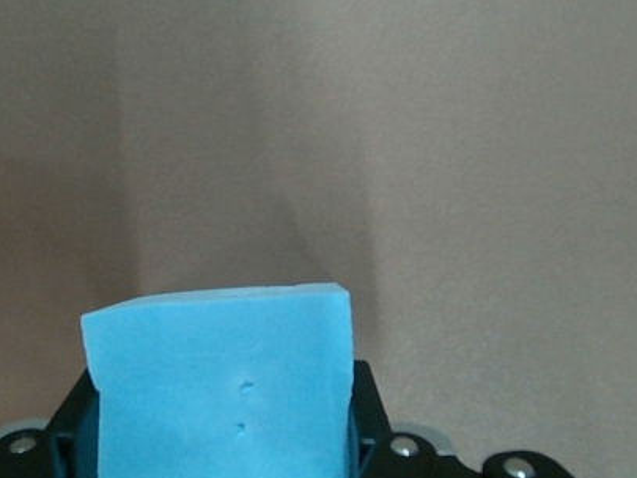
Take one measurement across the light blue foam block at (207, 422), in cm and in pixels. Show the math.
Actual size ≈ 5.5 cm
Opposite edges: (99, 427), (347, 416)
Size in pixels = √((347 - 99)² + (427 - 416)²) = 248 px
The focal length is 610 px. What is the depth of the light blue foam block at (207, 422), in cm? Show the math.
Depth = focal length × actual size / size in pixels = 610 × 5.5 / 248 = 13.5 cm
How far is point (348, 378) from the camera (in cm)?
13.5
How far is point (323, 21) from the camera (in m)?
0.197
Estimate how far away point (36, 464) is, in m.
0.109
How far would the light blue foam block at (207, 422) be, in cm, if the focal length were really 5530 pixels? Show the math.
Depth = focal length × actual size / size in pixels = 5530 × 5.5 / 248 = 122.6 cm
